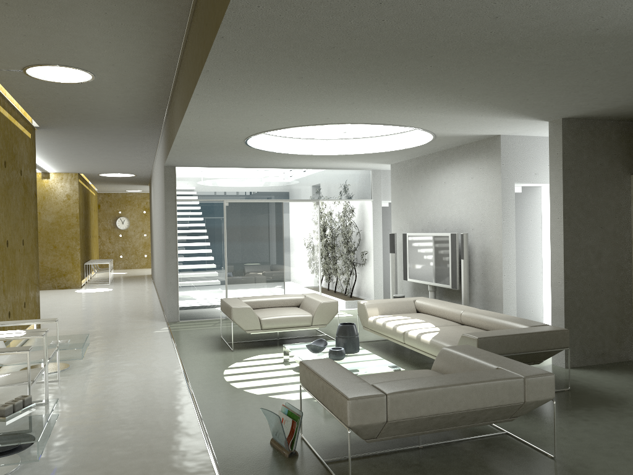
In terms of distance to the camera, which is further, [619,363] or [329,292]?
[329,292]

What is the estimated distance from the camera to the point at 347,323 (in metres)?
6.12

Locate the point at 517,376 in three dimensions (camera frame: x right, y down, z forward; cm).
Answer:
(130, 90, 355)

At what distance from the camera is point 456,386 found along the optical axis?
11.1ft

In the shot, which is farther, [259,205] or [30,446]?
[259,205]

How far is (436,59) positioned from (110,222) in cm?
2183

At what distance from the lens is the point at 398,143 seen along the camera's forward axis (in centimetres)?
799

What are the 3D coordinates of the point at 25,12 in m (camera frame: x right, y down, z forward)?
(-2.29, -1.76, 4.30)

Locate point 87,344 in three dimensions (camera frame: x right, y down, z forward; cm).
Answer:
(-277, 129, 663)

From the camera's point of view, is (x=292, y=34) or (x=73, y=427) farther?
(x=73, y=427)

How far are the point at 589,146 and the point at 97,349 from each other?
21.6ft

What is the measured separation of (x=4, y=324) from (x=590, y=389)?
5851mm

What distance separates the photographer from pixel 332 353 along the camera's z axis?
5.62 meters

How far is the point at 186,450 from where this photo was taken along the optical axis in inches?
154

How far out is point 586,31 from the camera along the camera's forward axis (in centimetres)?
326

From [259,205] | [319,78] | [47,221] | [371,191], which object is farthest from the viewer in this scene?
[47,221]

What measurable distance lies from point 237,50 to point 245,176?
647cm

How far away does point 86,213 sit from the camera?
17.8m

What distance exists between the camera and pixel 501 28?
125 inches

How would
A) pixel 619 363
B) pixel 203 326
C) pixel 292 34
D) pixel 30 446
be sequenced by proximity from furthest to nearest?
pixel 203 326, pixel 619 363, pixel 30 446, pixel 292 34

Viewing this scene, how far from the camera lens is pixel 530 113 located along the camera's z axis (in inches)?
221

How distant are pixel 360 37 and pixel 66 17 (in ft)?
8.53

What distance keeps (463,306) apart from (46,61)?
17.5 feet
